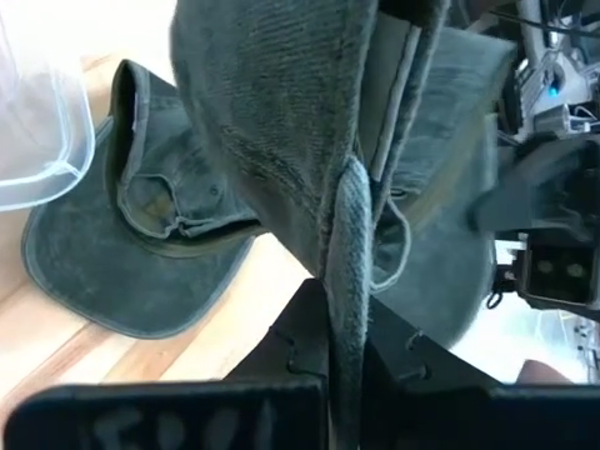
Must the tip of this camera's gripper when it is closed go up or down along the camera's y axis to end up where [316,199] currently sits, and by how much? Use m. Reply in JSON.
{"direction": "up", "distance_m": 0.026}

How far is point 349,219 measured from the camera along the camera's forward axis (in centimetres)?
8.0

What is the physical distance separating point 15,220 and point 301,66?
0.300 metres

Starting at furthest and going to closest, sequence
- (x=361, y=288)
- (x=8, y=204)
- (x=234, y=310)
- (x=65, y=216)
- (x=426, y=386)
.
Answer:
(x=234, y=310), (x=65, y=216), (x=8, y=204), (x=361, y=288), (x=426, y=386)

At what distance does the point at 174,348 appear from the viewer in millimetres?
380

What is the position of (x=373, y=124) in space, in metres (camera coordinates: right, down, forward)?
(0.016, -0.021, 0.086)

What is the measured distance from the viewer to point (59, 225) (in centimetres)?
30.6

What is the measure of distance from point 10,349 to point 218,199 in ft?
0.724

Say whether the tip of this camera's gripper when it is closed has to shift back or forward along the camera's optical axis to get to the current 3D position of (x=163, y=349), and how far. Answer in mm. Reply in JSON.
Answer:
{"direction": "forward", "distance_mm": 262}

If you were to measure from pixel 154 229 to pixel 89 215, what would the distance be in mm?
63

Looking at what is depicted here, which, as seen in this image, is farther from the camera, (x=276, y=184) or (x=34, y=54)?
(x=34, y=54)

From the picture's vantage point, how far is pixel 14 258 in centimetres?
29.5

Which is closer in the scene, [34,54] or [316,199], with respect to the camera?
[316,199]

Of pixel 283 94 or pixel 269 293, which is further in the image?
pixel 269 293

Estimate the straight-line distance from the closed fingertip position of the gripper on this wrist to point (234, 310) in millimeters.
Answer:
348

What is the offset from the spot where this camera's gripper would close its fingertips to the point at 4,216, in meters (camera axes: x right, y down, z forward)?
(-0.227, -0.026, 0.184)

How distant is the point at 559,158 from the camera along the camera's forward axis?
0.232m

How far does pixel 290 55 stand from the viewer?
89 mm

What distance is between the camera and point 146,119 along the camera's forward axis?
0.361 meters

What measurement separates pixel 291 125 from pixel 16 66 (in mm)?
327

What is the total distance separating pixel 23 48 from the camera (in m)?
0.320

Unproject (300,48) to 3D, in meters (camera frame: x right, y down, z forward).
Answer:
(0.000, -0.038, 0.087)

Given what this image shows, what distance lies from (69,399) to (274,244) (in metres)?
0.466

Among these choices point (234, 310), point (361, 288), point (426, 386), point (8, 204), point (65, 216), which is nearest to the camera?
point (426, 386)

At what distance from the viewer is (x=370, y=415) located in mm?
74

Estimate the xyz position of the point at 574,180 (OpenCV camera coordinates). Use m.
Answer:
(0.161, -0.026, 0.235)

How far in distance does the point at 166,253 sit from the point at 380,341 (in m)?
0.336
